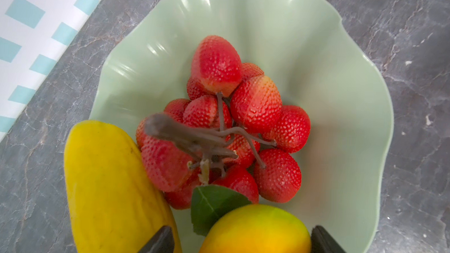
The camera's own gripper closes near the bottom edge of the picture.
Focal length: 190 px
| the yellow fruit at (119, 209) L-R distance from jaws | 66 mm to the left. |
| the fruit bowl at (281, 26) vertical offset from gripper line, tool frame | 88 mm up. |
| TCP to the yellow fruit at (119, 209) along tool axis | 14 mm. |
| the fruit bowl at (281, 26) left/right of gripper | Right. |
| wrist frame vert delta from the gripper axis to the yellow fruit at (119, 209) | 4 mm up. |
